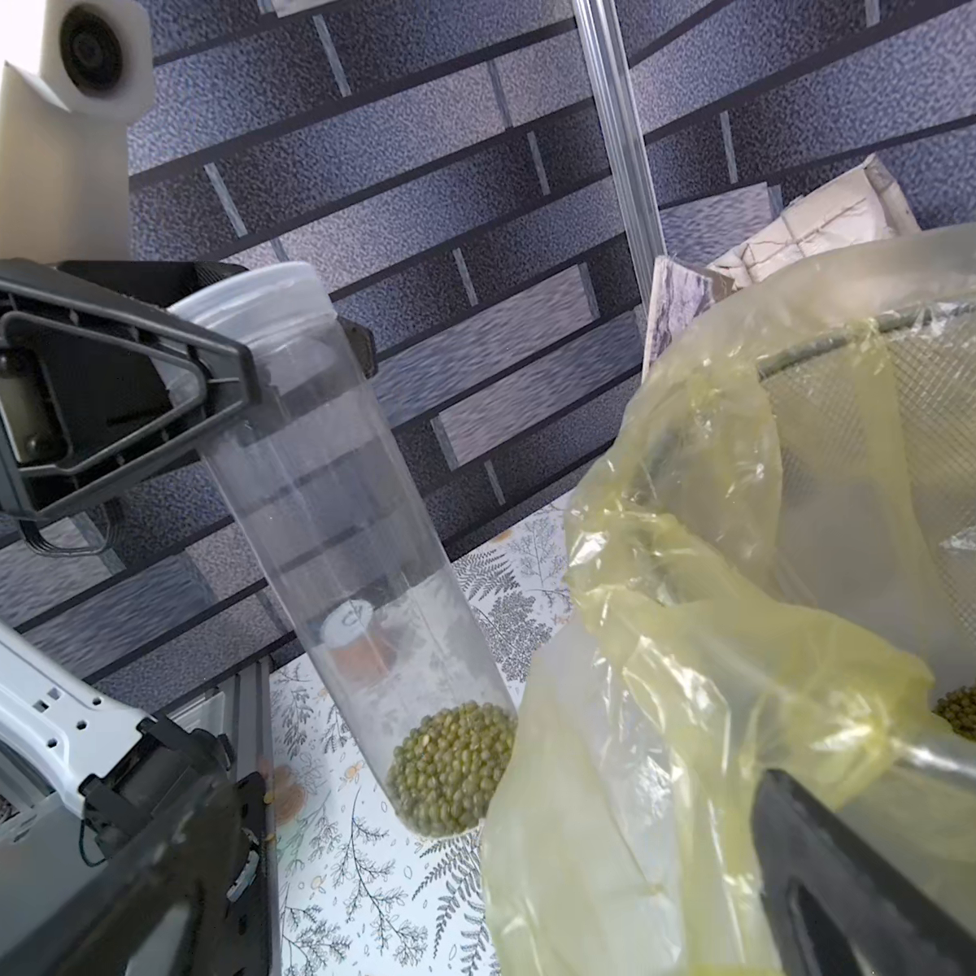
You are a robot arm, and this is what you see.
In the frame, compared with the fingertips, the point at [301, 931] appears lower.
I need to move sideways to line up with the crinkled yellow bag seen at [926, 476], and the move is 0.21 meters to the right.
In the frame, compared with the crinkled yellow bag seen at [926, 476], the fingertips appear lower.
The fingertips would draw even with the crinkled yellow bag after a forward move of 0.18 meters.
